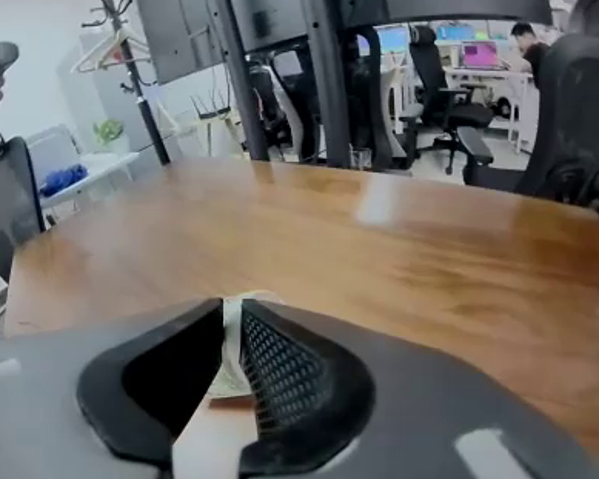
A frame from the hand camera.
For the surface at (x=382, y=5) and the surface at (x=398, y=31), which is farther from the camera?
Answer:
The surface at (x=398, y=31)
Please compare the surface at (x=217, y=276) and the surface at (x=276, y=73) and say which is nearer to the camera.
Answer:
The surface at (x=217, y=276)
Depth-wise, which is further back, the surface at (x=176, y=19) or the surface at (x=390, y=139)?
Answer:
The surface at (x=390, y=139)
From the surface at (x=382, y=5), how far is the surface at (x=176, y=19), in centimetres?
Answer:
62.6 cm
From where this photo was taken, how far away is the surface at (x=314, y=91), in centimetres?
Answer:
94.3 cm
